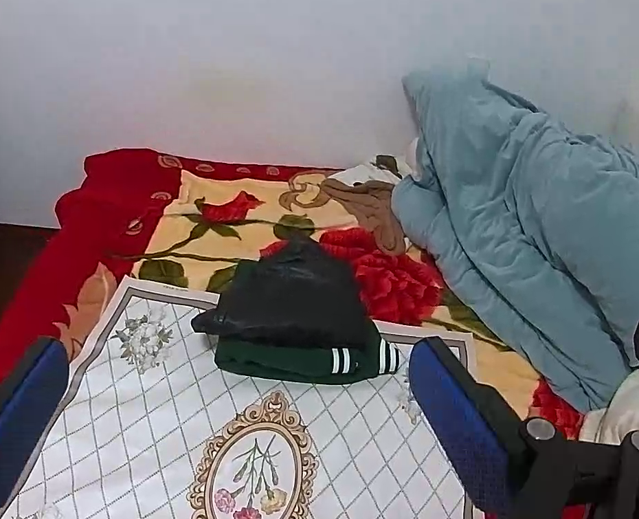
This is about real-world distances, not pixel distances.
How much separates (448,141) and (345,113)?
1.313 feet

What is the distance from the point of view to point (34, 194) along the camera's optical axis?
1527 millimetres

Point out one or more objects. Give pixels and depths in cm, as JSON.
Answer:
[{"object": "white checked cloth", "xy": [165, 472], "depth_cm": 62.9}, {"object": "crumpled blue quilt", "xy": [529, 232], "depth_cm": 93.1}, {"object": "folded black leather garment", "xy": [292, 293], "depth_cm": 83.2}]

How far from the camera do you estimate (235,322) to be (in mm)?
776

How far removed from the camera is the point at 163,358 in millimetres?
812

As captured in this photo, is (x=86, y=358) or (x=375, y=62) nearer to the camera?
(x=86, y=358)

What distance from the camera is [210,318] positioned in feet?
2.564

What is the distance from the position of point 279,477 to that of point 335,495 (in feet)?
0.329

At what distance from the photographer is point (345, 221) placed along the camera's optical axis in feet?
4.055

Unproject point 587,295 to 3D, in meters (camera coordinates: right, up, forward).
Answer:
(0.611, -0.094, 0.810)

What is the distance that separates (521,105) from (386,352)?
31.90 inches

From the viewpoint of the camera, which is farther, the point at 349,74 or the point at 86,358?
the point at 349,74

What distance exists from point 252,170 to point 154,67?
487 mm

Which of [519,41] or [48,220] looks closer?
[519,41]

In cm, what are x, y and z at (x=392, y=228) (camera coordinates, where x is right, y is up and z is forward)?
(20.9, 8.4, 118.4)

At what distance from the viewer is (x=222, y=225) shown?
1176 mm

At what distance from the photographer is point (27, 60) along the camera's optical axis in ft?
3.672

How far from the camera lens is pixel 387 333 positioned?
3.055 feet
